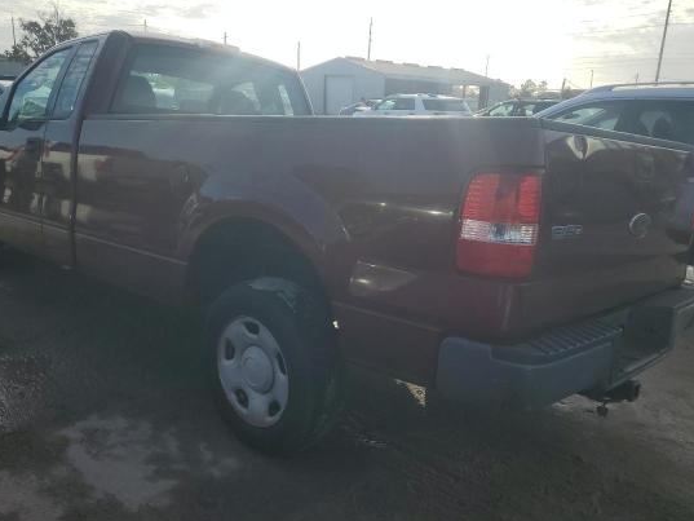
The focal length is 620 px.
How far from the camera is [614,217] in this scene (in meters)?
2.51

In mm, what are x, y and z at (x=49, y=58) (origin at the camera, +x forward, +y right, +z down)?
(4397, -2175, -1475)

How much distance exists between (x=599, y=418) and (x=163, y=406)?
237 centimetres

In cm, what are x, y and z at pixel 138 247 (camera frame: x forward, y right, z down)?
(340, -116, -7)

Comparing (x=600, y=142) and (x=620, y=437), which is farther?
(x=620, y=437)

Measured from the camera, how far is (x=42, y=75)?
4.45 m

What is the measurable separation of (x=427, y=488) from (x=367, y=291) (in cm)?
95

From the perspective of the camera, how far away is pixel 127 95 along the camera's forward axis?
12.7 ft

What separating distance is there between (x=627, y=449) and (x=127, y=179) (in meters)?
2.97

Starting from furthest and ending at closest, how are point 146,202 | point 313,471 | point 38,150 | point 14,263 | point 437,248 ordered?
point 14,263 > point 38,150 > point 146,202 > point 313,471 > point 437,248

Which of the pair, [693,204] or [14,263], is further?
[14,263]

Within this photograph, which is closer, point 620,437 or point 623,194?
point 623,194

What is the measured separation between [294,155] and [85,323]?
262cm

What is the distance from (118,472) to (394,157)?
1.81 meters

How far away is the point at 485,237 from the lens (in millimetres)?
2072

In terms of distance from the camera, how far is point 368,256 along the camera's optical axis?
2.35 m

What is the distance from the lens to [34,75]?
459cm

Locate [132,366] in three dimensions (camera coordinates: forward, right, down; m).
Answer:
(3.77, -1.32, 0.65)

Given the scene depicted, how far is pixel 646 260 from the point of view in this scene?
9.32 ft

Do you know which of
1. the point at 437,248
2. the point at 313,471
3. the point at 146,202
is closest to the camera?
the point at 437,248

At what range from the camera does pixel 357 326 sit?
8.01ft

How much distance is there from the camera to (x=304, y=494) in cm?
261

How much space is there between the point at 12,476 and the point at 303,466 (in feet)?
4.08
